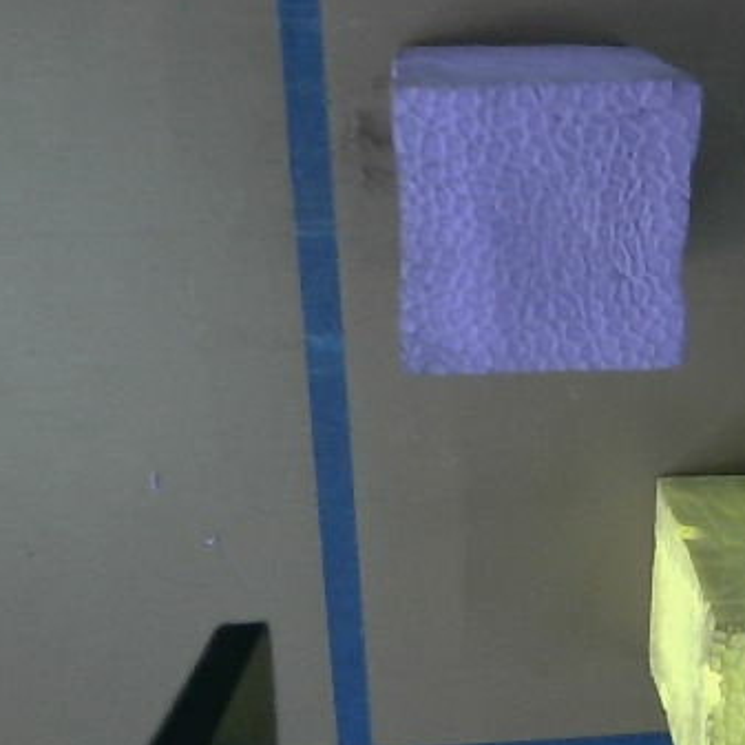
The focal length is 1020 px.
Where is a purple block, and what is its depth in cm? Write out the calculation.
Location: (542, 158)
Edge pixels: (401, 210), (686, 210)
Size in pixels = 686 − 401 = 285 px
Physical size ≈ 5.4 cm
Distance = focal length × physical size / size in pixels = 1020 × 5.4 / 285 = 19.3 cm
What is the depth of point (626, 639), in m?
0.297
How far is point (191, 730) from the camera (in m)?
0.116
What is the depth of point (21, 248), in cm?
25.4
